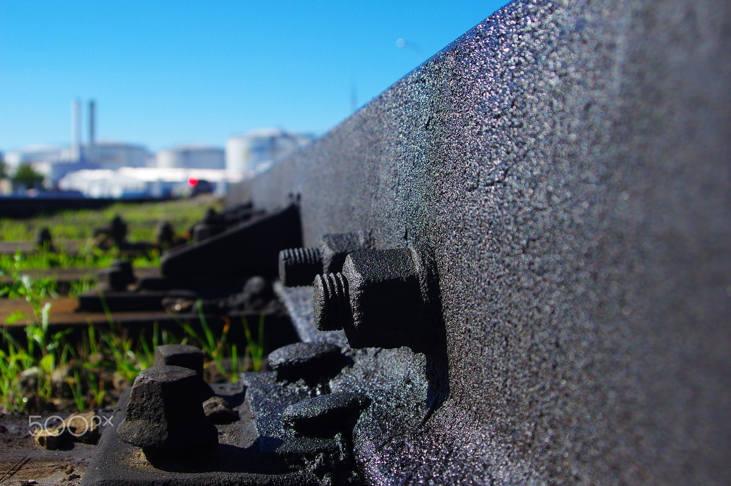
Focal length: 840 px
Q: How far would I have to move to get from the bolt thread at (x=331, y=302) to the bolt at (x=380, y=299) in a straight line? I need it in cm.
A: Approx. 2.1 centimeters.
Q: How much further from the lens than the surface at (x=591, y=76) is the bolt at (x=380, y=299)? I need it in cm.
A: Approx. 8.4 centimeters.
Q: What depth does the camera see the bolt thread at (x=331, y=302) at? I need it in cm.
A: Approx. 35.8 centimeters.
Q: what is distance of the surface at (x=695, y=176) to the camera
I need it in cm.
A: Approx. 23.9 centimeters.
